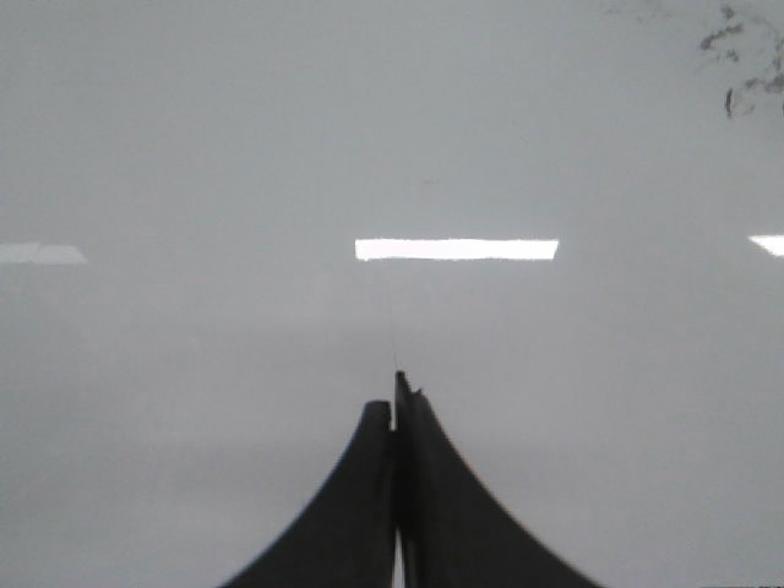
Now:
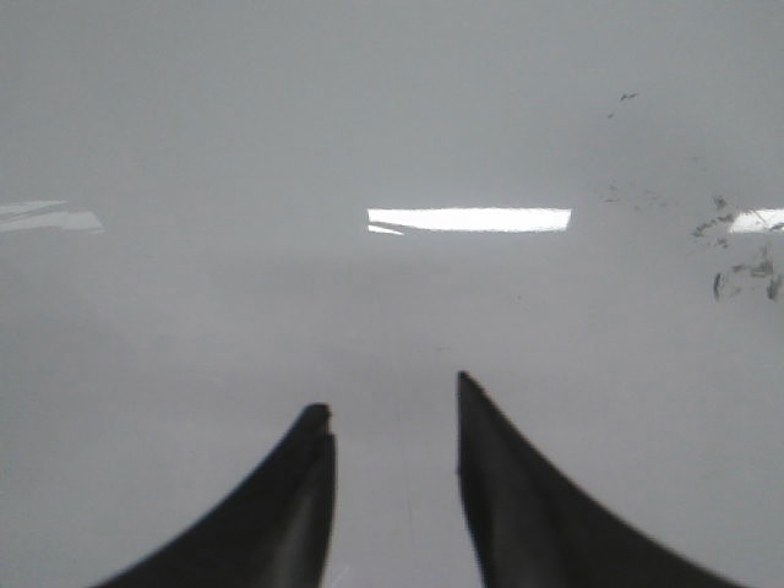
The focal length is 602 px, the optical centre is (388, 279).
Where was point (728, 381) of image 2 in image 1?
[746, 207]
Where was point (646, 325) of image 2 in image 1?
[653, 149]
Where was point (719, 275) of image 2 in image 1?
[730, 93]
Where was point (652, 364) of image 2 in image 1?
[662, 191]
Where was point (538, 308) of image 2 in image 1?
[535, 134]
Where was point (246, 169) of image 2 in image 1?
out of view
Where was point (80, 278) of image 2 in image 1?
[29, 114]
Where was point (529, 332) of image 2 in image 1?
[526, 160]
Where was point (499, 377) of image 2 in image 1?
[493, 211]
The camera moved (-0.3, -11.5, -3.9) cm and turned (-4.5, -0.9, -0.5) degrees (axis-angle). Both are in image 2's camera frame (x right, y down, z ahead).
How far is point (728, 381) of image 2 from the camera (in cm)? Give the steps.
In image 1: (746, 207)
Lens distortion: small
Without the rotation = (746, 207) rotated by (4.5, 0.9, 0.5) degrees = (764, 161)
Parallax in y = 161 − 381 = -220 px
Pixels from centre = 161 − 279 = -118 px
Depth = (focal length × move down − pixels from centre × move ahead) ÷ parallax = (602 × (-11.5) − (-118) × (-3.9)) ÷ (-220) = (-6923 − 460.2) ÷ (-220) = -7383.2 ÷ (-220) = 33.6 cm
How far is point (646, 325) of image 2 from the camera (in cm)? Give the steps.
In image 1: (653, 149)
Lens distortion: small
Without the rotation = (653, 149) rotated by (4.5, 0.9, 0.5) degrees = (671, 100)
Parallax in y = 100 − 325 = -225 px
Pixels from centre = 100 − 279 = -179 px
Depth = (focal length × move down − pixels from centre × move ahead) ÷ parallax = (602 × (-11.5) − (-179) × (-3.9)) ÷ (-225) = (-6923 − 698.1) ÷ (-225) = -7621.1 ÷ (-225) = 33.9 cm
